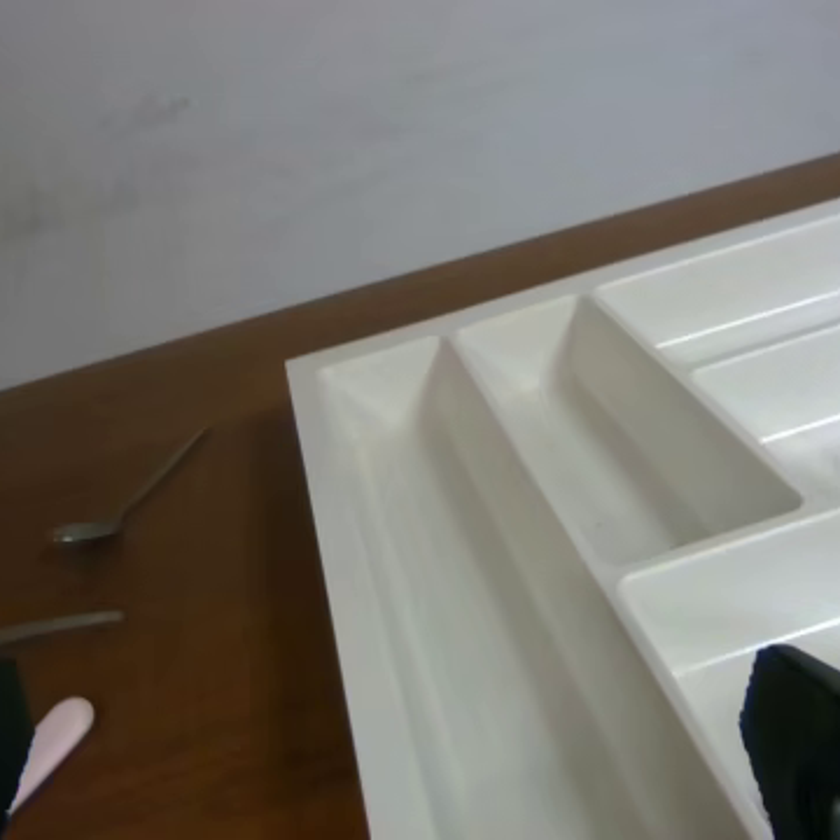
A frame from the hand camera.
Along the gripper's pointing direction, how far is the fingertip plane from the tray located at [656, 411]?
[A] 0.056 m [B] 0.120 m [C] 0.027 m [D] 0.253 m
D
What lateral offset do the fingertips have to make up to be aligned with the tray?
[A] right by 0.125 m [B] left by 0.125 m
A
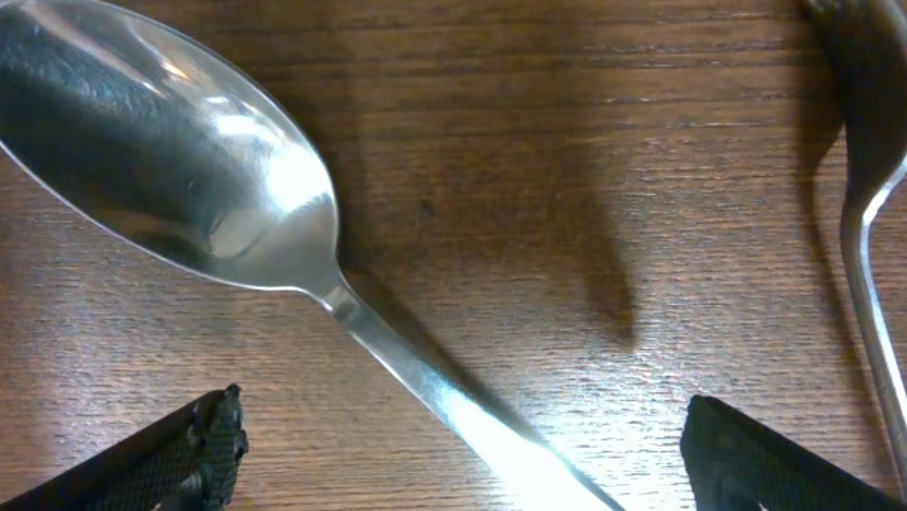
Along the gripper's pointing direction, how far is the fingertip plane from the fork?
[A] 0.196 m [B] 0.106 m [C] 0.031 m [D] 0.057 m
C
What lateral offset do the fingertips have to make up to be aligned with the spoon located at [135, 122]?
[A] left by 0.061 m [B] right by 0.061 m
A
